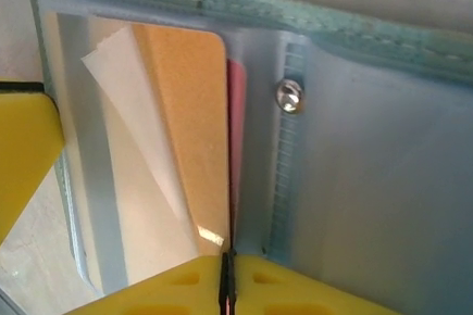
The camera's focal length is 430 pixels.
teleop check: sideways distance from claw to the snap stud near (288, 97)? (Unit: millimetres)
right: 10
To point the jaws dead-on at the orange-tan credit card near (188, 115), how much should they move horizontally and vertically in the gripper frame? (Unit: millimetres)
left: 8 and up: 34
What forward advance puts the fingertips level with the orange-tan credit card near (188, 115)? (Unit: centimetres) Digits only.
1.0
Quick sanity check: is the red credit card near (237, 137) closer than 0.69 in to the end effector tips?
Nope
